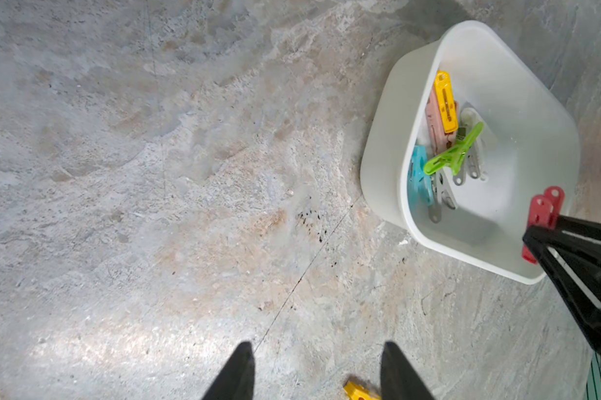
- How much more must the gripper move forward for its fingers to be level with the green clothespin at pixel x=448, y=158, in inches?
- 8.6 in or so.
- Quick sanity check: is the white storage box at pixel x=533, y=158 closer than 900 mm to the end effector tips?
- yes
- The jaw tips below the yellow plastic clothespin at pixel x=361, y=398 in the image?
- No.
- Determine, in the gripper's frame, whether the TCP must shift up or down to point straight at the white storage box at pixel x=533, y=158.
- In the gripper's frame, pointing straight at the white storage box at pixel x=533, y=158 requires the gripper to move down.
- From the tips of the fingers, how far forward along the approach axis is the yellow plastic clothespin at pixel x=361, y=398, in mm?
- About 114 mm along the axis.
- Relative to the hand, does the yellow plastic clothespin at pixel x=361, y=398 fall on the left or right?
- Right, that's it.
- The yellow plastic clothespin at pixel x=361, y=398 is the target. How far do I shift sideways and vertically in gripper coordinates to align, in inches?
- Move 1.5 in to the right and 8.6 in down.
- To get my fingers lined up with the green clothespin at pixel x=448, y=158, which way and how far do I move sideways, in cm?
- 12.5 cm to the right, more or less.
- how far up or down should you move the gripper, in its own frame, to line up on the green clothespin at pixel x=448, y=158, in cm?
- The TCP, moving up or down in gripper coordinates to center on the green clothespin at pixel x=448, y=158, needs to go 4.5 cm down.
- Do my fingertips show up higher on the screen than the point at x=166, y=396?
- Yes.
